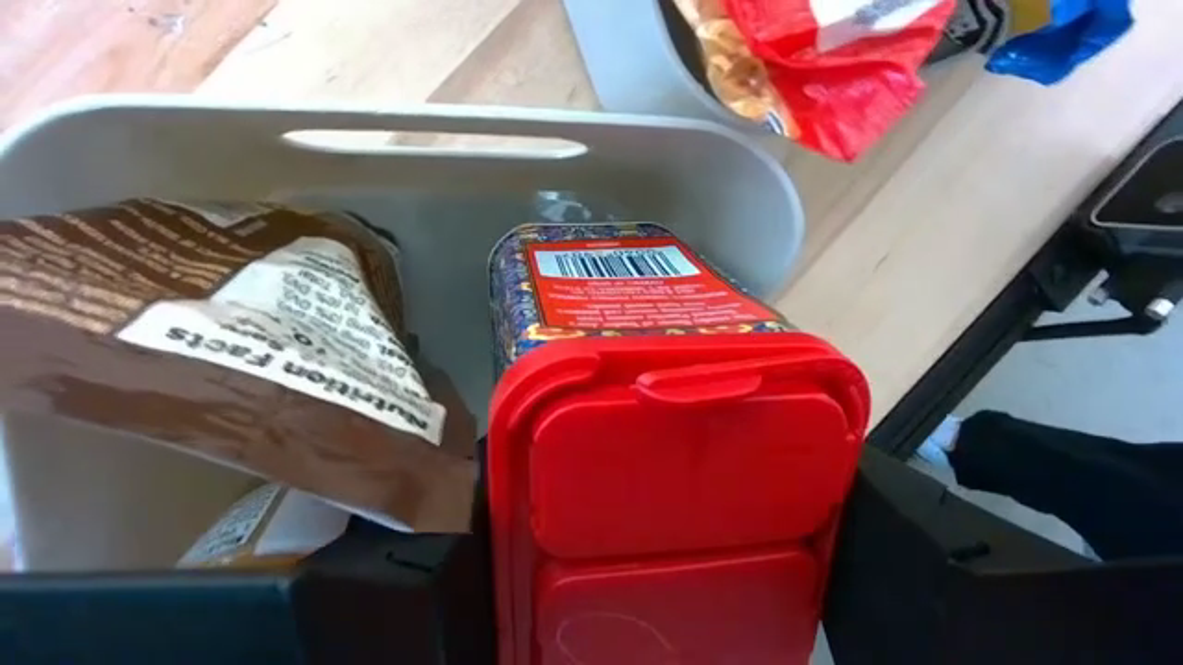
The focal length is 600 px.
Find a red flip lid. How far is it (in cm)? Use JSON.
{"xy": [675, 460], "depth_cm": 6.6}
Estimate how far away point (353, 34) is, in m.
0.17
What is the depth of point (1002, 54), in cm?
10.5
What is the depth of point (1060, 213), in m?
0.22
